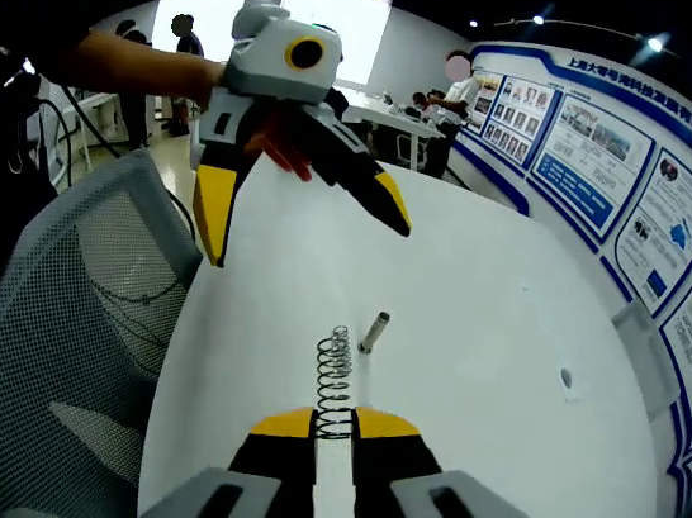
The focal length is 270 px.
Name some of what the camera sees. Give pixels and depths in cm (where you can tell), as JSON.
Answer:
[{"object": "spring", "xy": [333, 369]}, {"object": "metal pin", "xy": [374, 331], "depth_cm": 25.4}]

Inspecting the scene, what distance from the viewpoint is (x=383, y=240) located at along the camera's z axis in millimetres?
449

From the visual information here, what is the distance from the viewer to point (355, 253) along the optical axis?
399mm

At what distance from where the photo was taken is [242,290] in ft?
0.96

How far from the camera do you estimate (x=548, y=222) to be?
201.0 centimetres

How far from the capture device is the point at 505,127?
8.664ft

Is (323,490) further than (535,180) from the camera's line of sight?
No

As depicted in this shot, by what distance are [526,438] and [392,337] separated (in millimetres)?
236

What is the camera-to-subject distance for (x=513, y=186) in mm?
2524

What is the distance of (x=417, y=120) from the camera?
2.06 m

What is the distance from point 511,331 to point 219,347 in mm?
422

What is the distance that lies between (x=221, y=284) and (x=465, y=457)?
1.110 ft

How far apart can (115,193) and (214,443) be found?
0.848 ft

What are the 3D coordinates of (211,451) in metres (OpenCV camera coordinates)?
(-0.110, 0.155, 0.155)

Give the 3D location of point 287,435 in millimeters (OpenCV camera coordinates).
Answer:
(-19, 58, 73)

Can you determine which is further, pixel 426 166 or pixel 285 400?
pixel 426 166

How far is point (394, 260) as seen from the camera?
415 mm

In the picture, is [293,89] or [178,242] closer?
[293,89]
